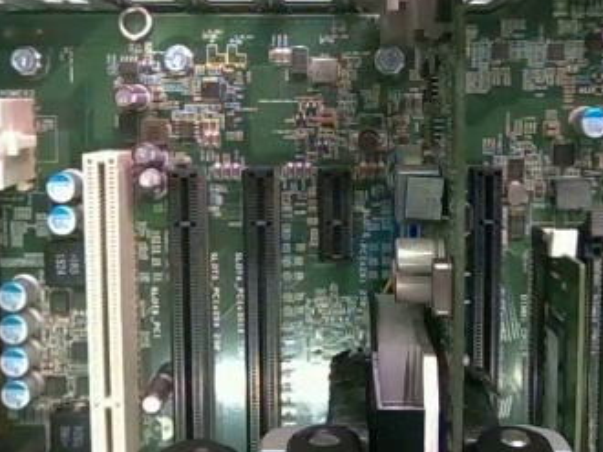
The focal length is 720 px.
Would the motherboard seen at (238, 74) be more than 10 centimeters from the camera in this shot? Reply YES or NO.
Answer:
YES.
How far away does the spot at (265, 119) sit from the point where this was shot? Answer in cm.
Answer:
Maybe 20.0 centimeters.
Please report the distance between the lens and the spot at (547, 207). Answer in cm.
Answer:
That's 19.9 centimeters.
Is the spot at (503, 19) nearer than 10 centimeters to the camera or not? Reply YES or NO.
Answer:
NO.
